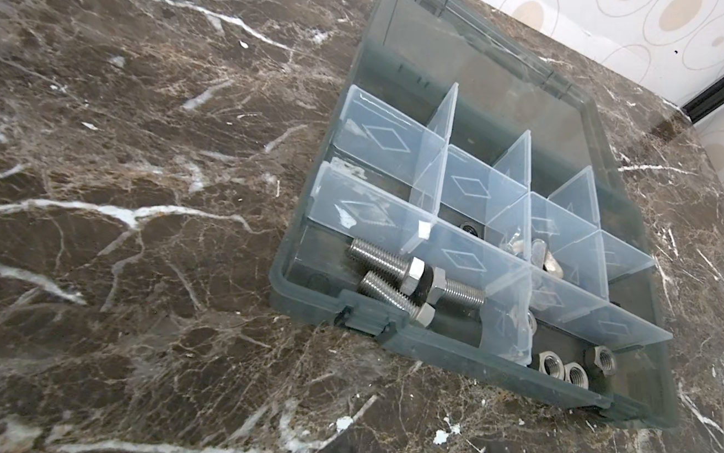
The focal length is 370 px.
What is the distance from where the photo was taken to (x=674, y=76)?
2.047ft

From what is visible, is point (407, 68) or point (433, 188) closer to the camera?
point (433, 188)

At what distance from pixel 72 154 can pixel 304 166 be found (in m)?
0.125

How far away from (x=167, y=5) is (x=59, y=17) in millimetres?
64

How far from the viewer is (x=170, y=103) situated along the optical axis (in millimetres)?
266

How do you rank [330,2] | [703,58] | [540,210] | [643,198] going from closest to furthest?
1. [540,210]
2. [330,2]
3. [643,198]
4. [703,58]

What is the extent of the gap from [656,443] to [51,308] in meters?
0.426

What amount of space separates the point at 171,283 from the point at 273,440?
0.095 m

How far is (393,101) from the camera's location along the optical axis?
321 millimetres

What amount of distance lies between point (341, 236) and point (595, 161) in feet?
1.125

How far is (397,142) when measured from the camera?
270 mm

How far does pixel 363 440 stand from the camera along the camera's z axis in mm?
208

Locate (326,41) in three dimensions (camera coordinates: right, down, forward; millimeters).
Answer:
(-27, -150, 347)

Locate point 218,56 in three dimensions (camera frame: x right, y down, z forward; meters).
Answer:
(-0.100, -0.114, 0.297)

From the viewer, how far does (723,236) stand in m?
0.478

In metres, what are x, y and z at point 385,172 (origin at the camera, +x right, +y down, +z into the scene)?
(0.021, -0.038, 0.297)

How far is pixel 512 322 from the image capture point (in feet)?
0.742

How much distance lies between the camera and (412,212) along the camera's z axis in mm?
219

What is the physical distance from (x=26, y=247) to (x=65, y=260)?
16mm

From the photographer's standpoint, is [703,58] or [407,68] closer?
[407,68]

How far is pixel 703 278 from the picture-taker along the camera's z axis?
41.1 cm

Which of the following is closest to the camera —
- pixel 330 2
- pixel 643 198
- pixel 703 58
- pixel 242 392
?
pixel 242 392

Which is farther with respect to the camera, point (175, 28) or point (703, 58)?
point (703, 58)
